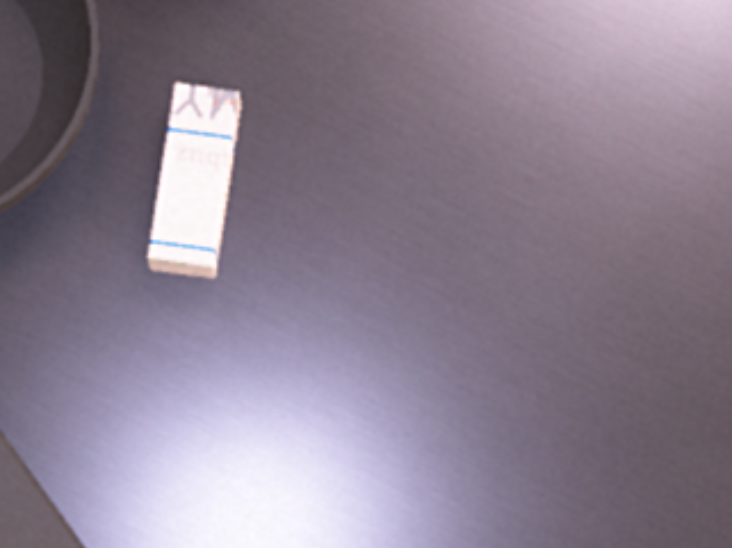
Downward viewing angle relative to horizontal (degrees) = 76
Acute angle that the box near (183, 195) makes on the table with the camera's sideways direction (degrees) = 83
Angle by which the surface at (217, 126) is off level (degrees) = 1
